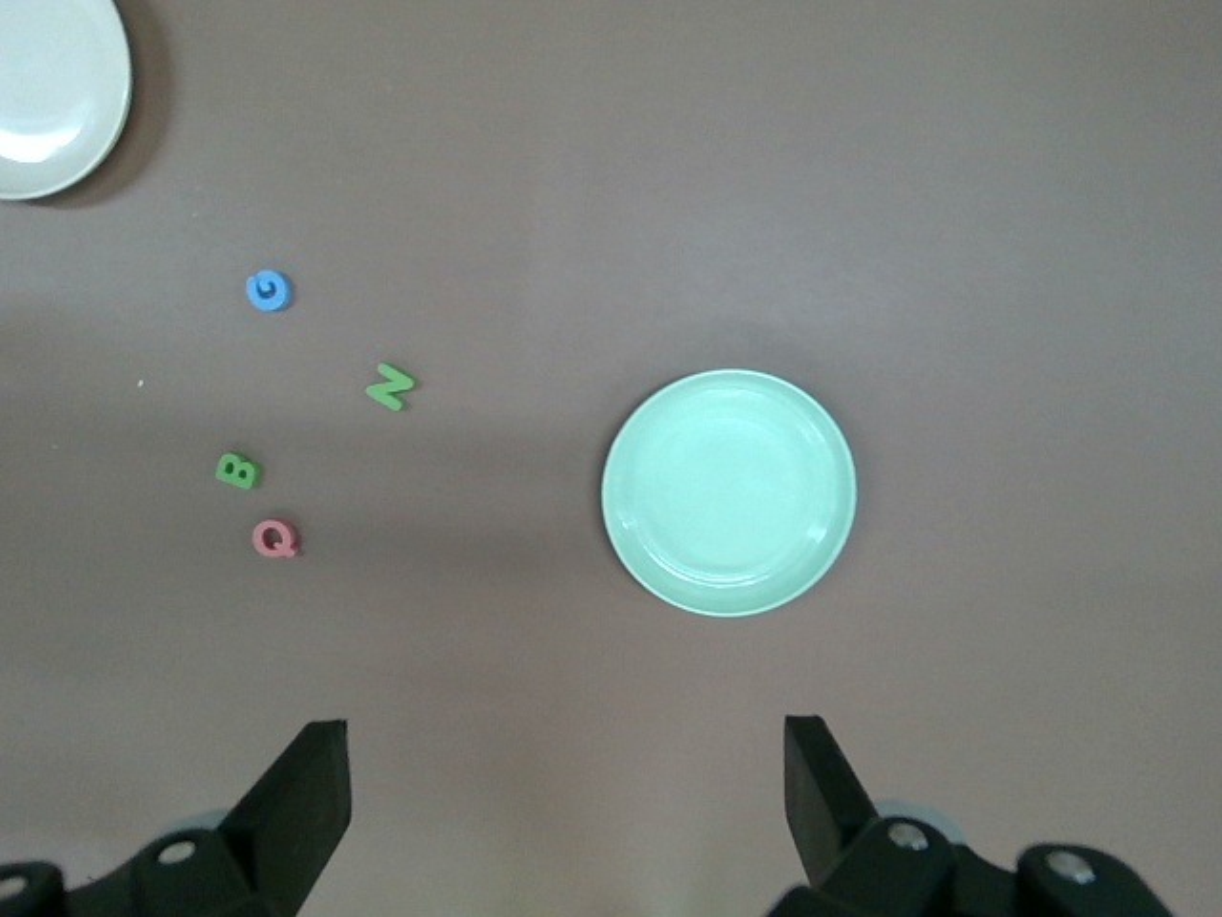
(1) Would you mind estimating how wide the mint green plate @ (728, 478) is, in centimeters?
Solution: 19.8 cm.
